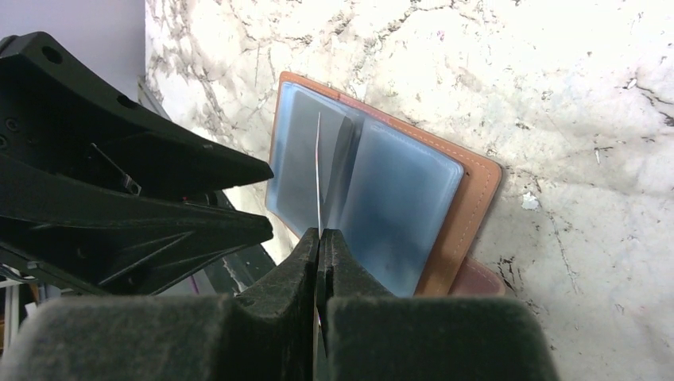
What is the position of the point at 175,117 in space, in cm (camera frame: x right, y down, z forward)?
(-22.1, -10.2, 46.1)

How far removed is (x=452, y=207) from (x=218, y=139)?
27.3 cm

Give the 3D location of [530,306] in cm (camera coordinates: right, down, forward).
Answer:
(7.1, 4.2, 12.7)

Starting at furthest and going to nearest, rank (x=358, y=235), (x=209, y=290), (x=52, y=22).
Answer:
(x=52, y=22)
(x=209, y=290)
(x=358, y=235)

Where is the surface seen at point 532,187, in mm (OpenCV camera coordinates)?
(69, -2, 122)

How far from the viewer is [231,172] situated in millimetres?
194

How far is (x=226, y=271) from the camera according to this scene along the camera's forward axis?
14.19 inches

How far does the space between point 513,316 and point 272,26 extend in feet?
0.84

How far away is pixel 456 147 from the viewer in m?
0.14

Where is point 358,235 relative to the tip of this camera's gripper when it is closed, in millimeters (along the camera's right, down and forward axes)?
(17, 5, 40)

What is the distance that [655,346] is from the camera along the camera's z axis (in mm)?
100

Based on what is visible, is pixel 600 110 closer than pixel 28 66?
Yes

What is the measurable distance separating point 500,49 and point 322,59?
0.360 feet

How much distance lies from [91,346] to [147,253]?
0.473ft

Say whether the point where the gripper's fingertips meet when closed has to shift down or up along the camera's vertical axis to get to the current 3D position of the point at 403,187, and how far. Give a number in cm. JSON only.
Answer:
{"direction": "up", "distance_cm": 2.1}

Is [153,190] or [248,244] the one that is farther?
[153,190]

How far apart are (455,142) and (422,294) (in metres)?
0.07

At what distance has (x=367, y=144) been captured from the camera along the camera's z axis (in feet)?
0.57

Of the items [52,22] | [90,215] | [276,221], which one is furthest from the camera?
[52,22]

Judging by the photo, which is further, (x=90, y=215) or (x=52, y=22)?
(x=52, y=22)

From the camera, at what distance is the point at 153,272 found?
0.17 metres

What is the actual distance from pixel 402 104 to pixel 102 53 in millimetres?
607

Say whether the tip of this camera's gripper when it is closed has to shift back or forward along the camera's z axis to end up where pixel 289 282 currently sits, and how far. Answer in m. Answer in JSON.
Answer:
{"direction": "back", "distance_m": 0.062}

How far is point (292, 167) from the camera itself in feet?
0.74

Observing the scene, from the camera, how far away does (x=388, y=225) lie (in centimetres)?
16.9

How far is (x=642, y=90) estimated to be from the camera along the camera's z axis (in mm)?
96

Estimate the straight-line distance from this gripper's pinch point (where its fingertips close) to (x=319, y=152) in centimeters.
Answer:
6.8
